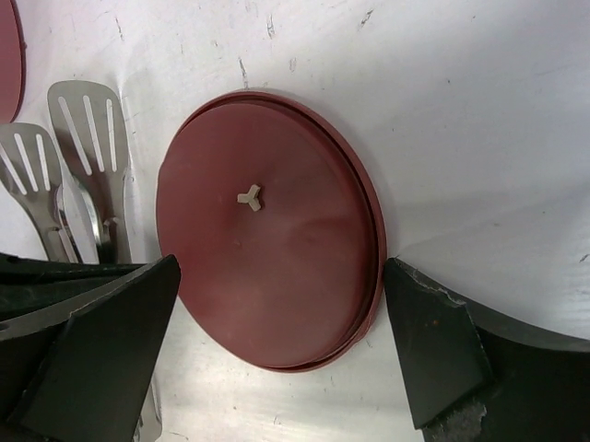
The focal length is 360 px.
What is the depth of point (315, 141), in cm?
14.5
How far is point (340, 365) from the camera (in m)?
0.175
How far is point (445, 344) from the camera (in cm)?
8.9
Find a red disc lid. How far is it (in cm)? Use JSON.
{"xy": [267, 220], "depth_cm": 16.6}
